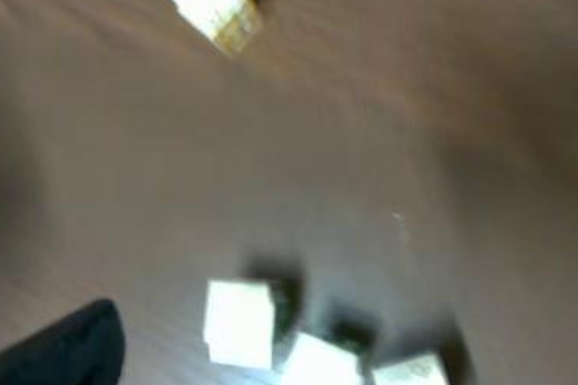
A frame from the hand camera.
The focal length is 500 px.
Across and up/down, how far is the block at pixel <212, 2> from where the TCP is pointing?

7.6 cm to the left; 3.5 cm up

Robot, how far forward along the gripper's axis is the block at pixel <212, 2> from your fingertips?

Roughly 20.8 cm

